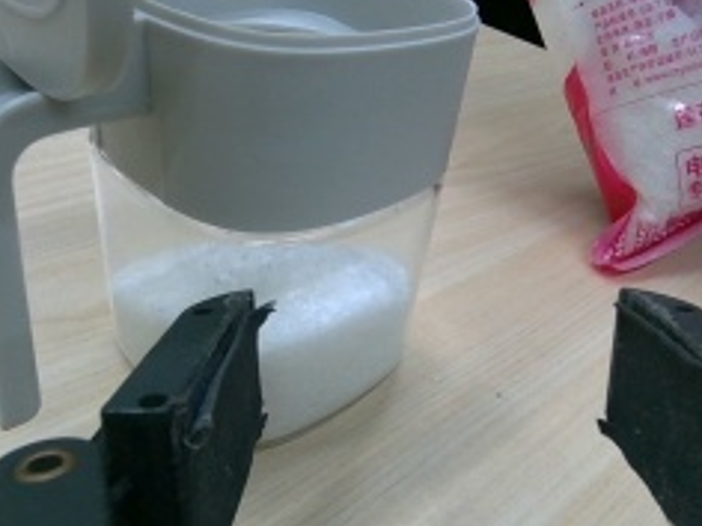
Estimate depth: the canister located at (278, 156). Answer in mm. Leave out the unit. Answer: 117
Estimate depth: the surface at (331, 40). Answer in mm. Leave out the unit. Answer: 109
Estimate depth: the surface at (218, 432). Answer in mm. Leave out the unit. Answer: 78
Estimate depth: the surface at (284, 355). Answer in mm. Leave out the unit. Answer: 150
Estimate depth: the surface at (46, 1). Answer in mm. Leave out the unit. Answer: 87
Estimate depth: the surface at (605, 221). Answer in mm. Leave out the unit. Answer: 290
